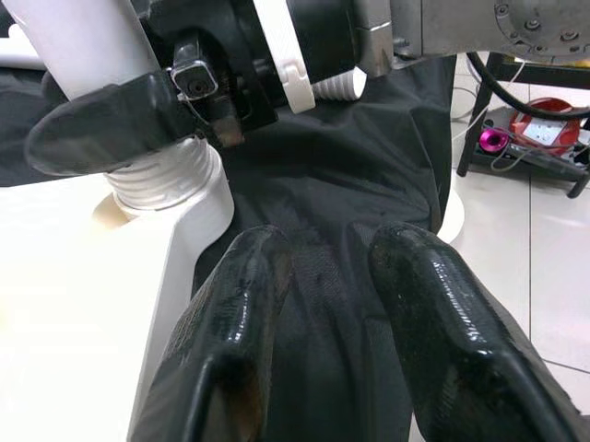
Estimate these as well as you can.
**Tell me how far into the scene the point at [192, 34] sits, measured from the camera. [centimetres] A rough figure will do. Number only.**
11

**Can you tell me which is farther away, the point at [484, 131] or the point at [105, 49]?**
point at [484, 131]

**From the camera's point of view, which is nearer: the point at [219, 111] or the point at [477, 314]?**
point at [477, 314]

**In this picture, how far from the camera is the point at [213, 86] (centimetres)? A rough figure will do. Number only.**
11

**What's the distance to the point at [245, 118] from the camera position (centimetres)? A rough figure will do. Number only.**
13

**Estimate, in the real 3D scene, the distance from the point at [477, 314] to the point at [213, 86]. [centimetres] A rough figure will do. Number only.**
9

